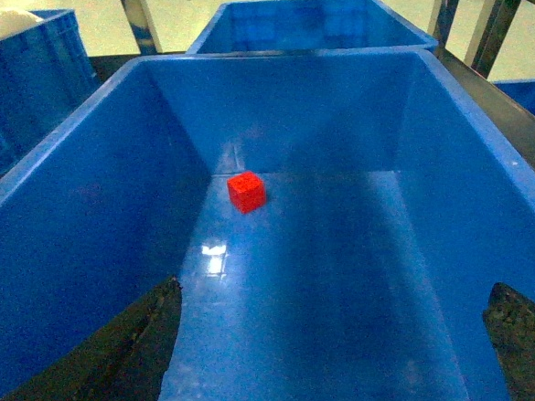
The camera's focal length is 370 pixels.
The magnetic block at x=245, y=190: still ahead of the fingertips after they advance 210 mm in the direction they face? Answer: yes
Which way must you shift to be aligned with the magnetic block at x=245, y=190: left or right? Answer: left
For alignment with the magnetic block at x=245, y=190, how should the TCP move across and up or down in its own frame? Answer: left by 82 mm / down by 136 mm
